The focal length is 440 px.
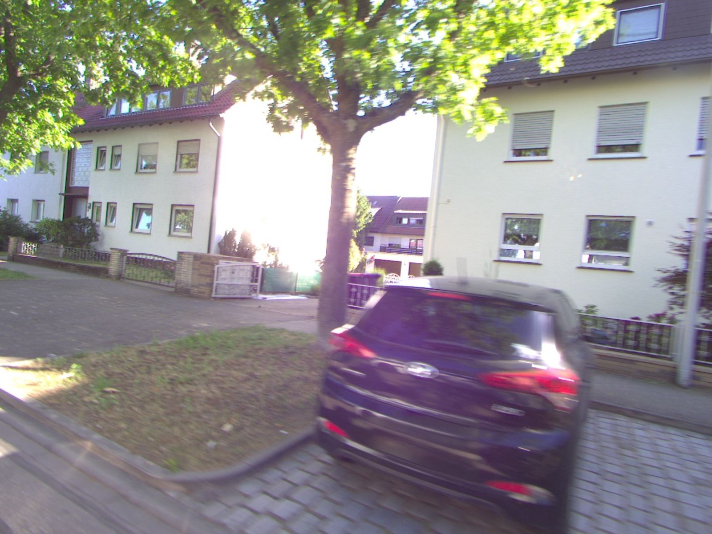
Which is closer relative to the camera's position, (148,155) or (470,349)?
(470,349)

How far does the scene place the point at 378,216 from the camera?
203 feet

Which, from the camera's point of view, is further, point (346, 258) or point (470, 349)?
point (346, 258)

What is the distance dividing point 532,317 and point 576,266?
10.3 meters

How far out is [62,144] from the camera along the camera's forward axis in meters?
12.8

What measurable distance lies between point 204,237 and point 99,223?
819cm

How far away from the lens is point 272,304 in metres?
12.4

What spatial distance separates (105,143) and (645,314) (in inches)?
957

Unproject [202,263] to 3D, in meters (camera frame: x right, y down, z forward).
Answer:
(-4.21, -0.09, 11.88)

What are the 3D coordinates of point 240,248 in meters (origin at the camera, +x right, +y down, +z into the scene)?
(-4.83, -0.74, 18.23)

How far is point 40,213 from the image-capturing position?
25623 mm

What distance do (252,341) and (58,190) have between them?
78.8ft

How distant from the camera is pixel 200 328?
7779 millimetres

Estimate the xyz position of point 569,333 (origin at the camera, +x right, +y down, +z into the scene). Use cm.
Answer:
(160, 48, 335)

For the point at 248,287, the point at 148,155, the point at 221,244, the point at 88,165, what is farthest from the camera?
the point at 88,165

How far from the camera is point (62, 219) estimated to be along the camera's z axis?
24329 mm

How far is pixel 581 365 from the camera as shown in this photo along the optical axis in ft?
9.86

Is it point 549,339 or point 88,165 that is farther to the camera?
point 88,165

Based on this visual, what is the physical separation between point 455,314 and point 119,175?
23.3 m

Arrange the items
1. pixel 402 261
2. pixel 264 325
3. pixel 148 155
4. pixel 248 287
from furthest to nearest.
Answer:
pixel 402 261 > pixel 148 155 > pixel 248 287 > pixel 264 325

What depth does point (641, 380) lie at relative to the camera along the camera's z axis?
263 inches

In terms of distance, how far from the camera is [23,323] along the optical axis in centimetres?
677

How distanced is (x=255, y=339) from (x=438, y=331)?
4.43 metres
